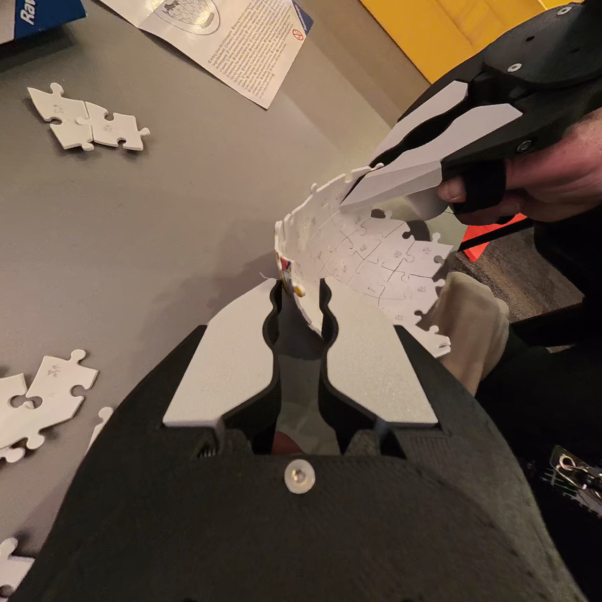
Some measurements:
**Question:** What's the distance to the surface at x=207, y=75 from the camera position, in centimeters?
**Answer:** ~20.0 centimeters.

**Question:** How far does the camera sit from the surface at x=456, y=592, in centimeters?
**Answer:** ~3.6 centimeters.

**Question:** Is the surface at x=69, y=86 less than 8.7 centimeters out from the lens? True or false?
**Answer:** False.

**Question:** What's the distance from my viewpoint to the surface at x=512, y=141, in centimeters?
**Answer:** ~12.5 centimeters.

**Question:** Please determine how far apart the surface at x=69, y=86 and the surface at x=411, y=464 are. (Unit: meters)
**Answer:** ~0.261 meters.

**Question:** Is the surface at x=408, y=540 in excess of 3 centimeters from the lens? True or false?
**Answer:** True.

